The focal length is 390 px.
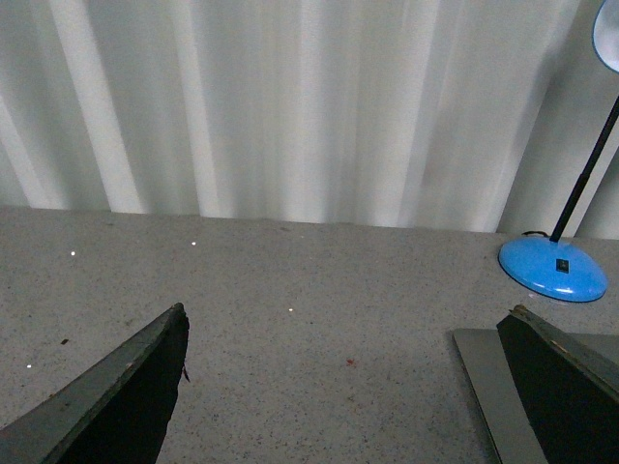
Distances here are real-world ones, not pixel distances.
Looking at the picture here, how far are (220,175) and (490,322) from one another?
1.435 ft

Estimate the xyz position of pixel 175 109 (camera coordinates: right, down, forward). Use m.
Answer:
(-0.203, -0.194, 0.584)

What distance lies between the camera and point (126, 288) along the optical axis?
48.9 cm

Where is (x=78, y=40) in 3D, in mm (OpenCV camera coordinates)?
(-309, -265, 512)

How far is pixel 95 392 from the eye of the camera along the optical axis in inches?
2.63

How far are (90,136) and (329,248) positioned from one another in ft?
1.336

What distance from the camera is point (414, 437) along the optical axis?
331 mm

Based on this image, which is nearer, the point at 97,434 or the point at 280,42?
the point at 97,434

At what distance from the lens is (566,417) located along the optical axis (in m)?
0.078

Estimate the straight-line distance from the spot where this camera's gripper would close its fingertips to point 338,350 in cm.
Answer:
32.6

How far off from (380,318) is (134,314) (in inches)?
11.34

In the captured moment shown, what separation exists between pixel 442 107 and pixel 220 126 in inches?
12.77

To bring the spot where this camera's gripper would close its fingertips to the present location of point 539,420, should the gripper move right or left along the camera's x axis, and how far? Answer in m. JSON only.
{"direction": "right", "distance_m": 0.043}

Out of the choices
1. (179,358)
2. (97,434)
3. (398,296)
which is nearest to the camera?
(97,434)

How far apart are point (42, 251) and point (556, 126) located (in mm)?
770

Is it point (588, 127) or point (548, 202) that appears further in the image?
point (548, 202)

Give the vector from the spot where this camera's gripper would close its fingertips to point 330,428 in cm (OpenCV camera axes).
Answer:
(0.9, 14.5, 23.3)

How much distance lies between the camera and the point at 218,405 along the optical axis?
351 millimetres

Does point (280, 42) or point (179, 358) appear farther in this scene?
point (280, 42)

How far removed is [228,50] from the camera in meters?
0.523

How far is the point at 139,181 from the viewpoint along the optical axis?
635mm

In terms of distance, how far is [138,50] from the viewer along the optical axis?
0.536 metres

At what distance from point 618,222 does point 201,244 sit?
26.27 inches

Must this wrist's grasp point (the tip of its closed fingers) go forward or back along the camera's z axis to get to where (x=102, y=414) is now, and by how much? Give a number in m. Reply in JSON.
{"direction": "back", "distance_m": 0.038}

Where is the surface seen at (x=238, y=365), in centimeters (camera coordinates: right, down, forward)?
(-7.2, 13.0, 39.0)

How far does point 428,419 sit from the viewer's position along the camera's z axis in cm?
34.7

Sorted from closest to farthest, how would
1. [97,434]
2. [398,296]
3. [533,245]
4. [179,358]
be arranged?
[97,434], [179,358], [398,296], [533,245]
